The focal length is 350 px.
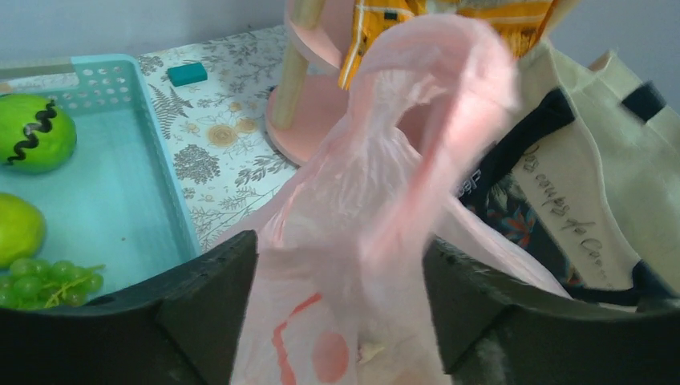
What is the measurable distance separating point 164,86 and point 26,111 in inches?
7.21

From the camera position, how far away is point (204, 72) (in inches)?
20.40

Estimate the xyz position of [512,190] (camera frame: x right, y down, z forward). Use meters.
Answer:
(0.199, -0.007, 0.399)

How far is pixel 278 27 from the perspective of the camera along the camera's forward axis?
2.071 ft

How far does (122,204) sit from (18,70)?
0.168 meters

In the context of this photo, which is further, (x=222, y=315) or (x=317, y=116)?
(x=317, y=116)

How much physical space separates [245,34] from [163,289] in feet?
2.005

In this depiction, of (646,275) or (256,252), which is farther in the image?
(646,275)

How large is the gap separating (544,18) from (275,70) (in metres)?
0.392

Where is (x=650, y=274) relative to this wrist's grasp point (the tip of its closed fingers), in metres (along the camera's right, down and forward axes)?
(0.247, 0.043, 0.121)

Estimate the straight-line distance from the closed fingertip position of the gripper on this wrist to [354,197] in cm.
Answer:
2.6

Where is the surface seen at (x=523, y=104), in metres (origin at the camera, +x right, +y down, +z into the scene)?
(0.201, -0.101, 0.379)

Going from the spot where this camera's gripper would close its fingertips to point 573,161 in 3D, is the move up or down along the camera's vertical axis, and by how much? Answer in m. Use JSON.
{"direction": "up", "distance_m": 0.053}

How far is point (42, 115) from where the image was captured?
0.351 metres

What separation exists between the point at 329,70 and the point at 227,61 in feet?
0.952

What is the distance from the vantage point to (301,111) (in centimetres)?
51.6

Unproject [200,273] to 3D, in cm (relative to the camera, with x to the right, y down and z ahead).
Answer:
(-3.9, 2.1, 9.6)

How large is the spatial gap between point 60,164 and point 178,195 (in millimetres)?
150

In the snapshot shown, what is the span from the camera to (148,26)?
0.491 meters

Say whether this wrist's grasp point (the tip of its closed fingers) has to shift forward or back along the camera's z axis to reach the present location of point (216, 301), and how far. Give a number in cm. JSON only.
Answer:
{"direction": "back", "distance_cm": 4.6}

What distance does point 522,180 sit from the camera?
38.8 centimetres

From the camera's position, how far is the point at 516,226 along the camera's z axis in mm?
401

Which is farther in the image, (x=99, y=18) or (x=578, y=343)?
(x=99, y=18)

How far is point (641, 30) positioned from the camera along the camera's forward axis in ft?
1.653

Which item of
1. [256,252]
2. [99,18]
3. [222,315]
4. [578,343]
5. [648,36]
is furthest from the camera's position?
[648,36]

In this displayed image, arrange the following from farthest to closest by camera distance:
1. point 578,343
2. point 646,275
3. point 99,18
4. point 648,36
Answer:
point 648,36
point 99,18
point 646,275
point 578,343

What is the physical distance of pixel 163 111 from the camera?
0.479 m
